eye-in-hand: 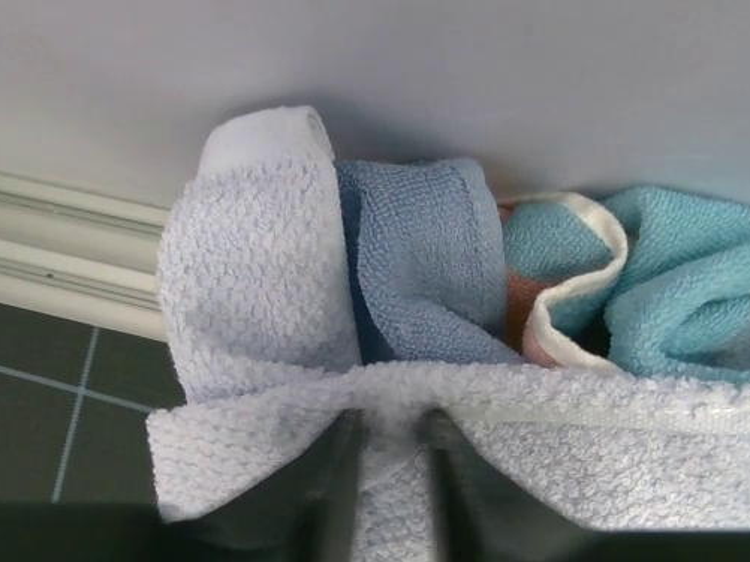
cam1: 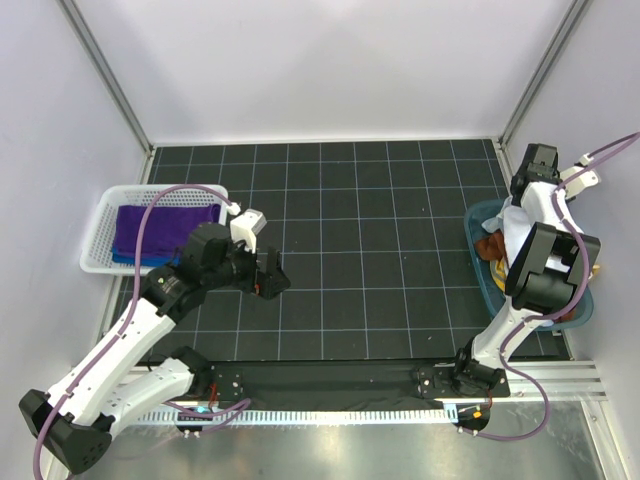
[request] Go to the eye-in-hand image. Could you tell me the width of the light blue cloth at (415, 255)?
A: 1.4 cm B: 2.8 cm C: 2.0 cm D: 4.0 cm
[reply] D
